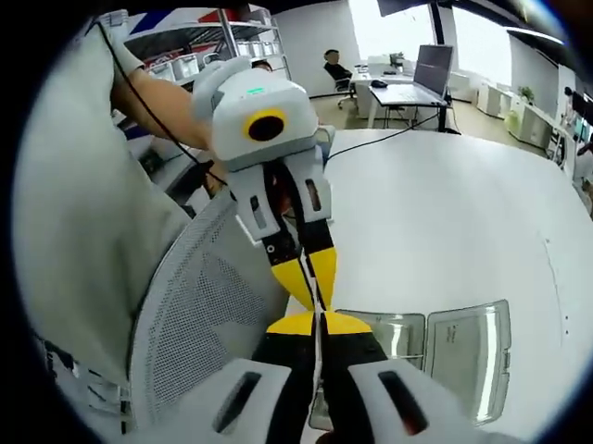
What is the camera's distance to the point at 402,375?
4.5 cm

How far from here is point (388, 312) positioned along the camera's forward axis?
247mm

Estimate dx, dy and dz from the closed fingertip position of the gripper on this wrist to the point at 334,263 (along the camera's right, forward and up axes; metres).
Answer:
(0.006, 0.011, 0.027)

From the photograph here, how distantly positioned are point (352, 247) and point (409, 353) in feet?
0.663

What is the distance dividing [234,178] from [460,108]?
4.578 metres

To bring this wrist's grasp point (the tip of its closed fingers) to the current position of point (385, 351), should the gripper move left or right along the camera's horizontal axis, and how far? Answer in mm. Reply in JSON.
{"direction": "right", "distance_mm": 89}

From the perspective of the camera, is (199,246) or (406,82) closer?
(199,246)

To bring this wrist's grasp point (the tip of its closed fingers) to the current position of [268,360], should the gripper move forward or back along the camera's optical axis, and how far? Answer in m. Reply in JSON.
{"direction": "back", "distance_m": 0.070}

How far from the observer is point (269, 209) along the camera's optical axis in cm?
14.2

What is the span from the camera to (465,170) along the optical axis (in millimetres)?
403

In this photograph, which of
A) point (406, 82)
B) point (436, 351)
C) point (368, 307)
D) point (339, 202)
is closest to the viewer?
point (436, 351)

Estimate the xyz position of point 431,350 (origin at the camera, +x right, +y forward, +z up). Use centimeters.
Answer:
(14.5, 16.6, -15.2)

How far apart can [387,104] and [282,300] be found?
0.691m

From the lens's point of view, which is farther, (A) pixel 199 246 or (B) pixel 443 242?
(B) pixel 443 242

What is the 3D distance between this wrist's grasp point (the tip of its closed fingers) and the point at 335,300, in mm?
165

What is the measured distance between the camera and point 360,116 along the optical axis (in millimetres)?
2527

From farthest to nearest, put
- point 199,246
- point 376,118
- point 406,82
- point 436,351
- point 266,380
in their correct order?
point 376,118 > point 406,82 > point 199,246 > point 436,351 > point 266,380

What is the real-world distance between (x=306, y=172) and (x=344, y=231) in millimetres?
230

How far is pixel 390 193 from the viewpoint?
0.401 metres

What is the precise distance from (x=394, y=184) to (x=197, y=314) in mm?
455

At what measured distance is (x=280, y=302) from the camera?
0.302 m

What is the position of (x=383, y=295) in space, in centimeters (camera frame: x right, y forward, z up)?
(10.8, 26.7, -10.7)

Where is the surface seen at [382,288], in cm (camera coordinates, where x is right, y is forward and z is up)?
(10.8, 27.5, -9.8)

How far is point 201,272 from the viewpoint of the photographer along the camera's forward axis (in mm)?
225

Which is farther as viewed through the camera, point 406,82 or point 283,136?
point 406,82

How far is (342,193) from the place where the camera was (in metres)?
0.431

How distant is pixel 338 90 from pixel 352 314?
3714mm
